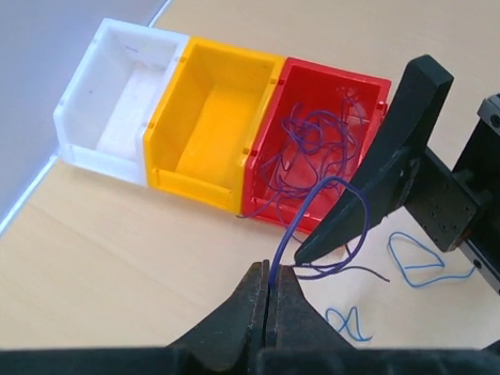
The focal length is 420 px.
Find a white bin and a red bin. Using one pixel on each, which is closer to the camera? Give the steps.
White bin: at (121, 91), depth ≈ 56.5 cm
Red bin: at (370, 91), depth ≈ 46.0 cm
Comparison: 46.0 < 56.5
Answer: red bin
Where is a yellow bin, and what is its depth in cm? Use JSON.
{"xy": [218, 123], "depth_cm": 54.0}
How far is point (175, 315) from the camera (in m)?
0.482
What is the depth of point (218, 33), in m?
0.584
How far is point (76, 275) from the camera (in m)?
0.509
